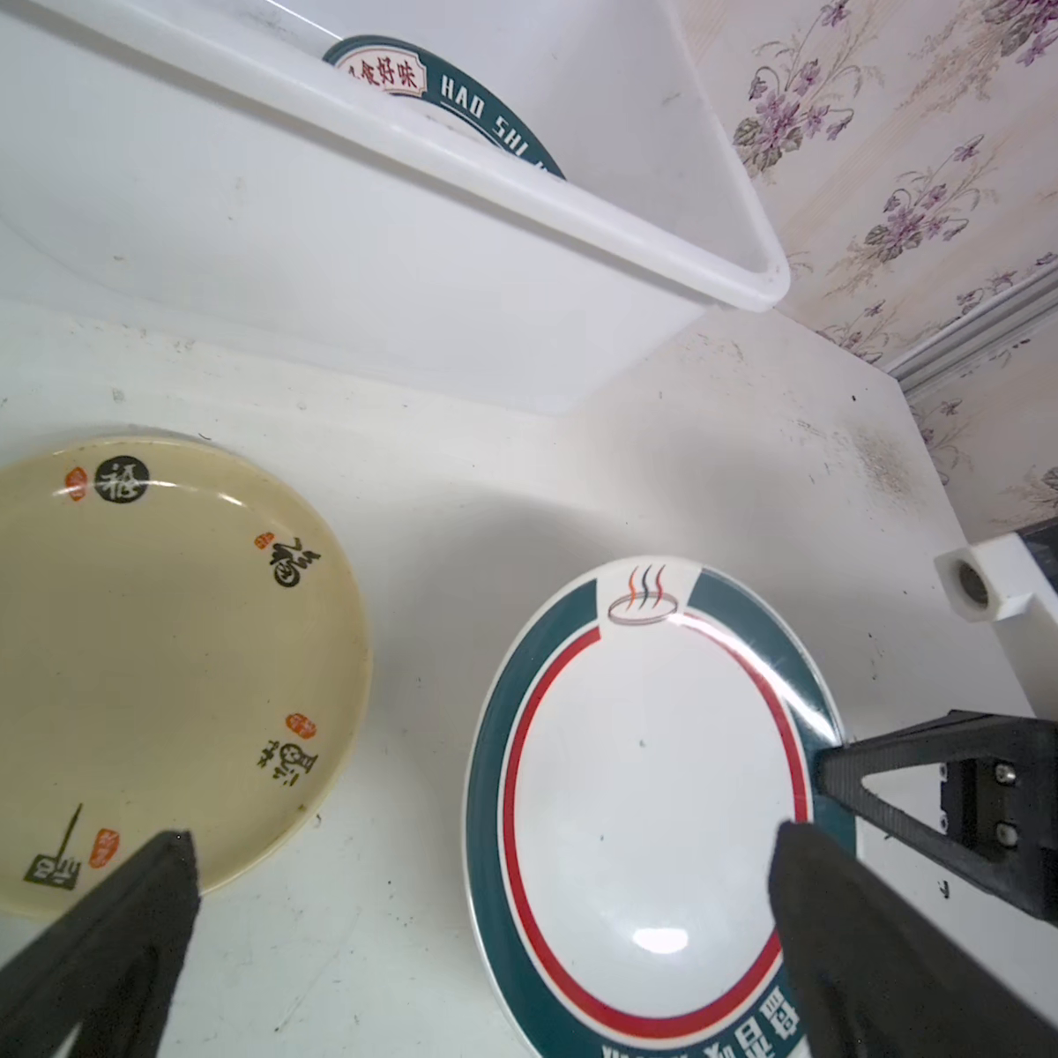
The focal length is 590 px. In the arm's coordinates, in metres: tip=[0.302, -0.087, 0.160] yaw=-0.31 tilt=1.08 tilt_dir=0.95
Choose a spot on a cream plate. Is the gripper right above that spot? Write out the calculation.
Cream plate: pixel (101, 667)
Going straight down, the gripper lands at: (281, 878)
Gap right in the picture ≈ -0.071 m
Gap up in the picture ≈ 0.057 m
Picture right, in the arm's axes = (cos(yaw), sin(yaw)) = (cos(-0.31), sin(-0.31)) = (0.952, -0.305)
Picture up, in the arm's axes = (-sin(yaw), cos(yaw)) = (0.305, 0.952)
Move = gap right * picture right + gap up * picture up = -0.071 * (0.952, -0.305) + 0.057 * (0.305, 0.952) = (-0.050, 0.076) m
New position = tip + move = (0.302, -0.087) + (-0.050, 0.076) = (0.252, -0.011) m
Distance to move = sqrt((-0.050)^2 + 0.076^2) = 0.091 m
Lined up (within 0.02 m)? 0.091 >= 0.02, so no
